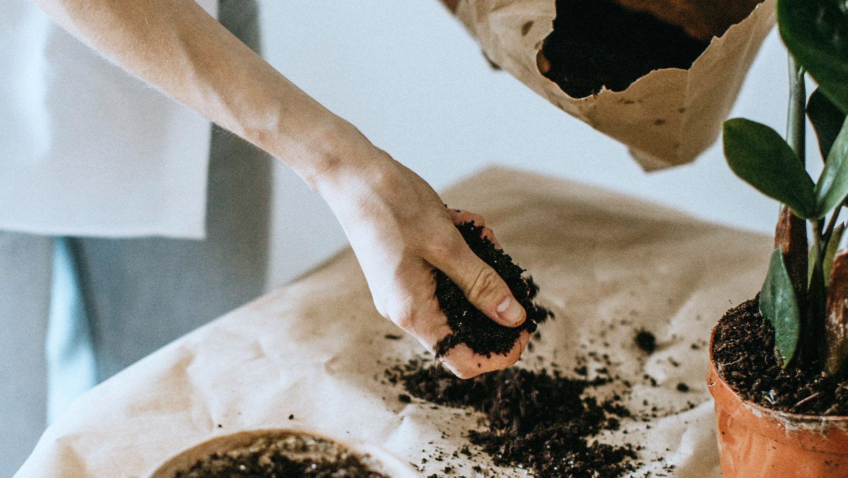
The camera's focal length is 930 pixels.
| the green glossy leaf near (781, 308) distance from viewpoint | 55.6 centimetres. |
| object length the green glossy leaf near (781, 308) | 6.8 centimetres. |
